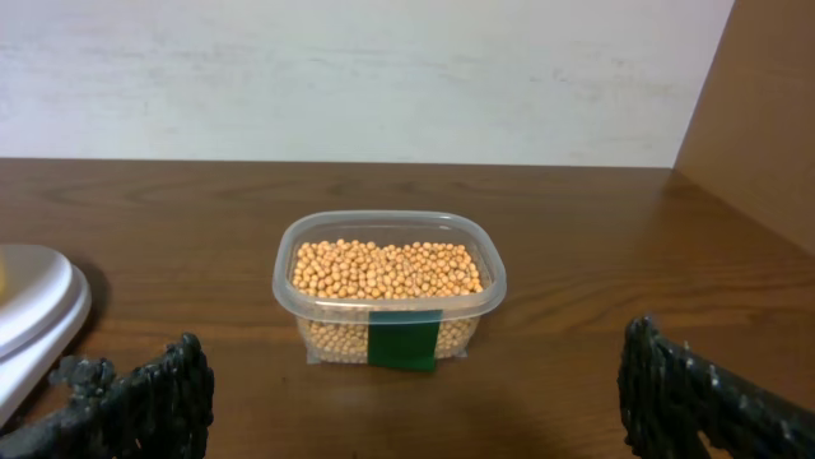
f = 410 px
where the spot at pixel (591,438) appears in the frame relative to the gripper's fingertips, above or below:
below
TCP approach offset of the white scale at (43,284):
7.0 in
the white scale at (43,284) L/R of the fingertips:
left
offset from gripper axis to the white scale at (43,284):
10.3 in to the left; 3.5 in down
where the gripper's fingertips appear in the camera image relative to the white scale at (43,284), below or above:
below
